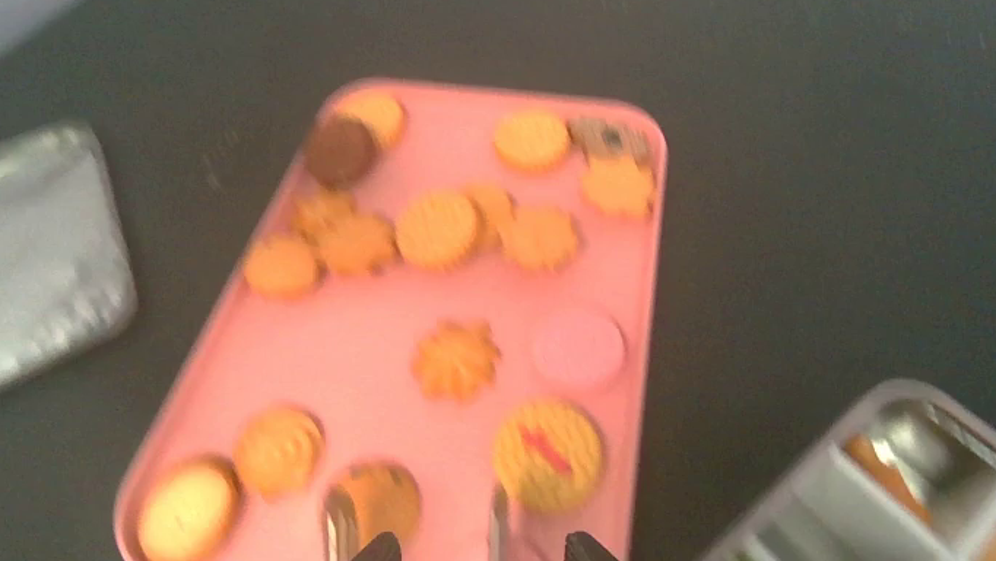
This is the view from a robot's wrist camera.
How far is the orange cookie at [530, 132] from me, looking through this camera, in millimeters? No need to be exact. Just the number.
391

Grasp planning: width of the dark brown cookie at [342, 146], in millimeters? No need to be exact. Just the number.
43

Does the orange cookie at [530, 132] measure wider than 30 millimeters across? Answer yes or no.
yes

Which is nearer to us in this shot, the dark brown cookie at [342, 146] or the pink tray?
pink tray

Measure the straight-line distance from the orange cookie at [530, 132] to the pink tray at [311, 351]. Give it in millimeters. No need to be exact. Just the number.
182

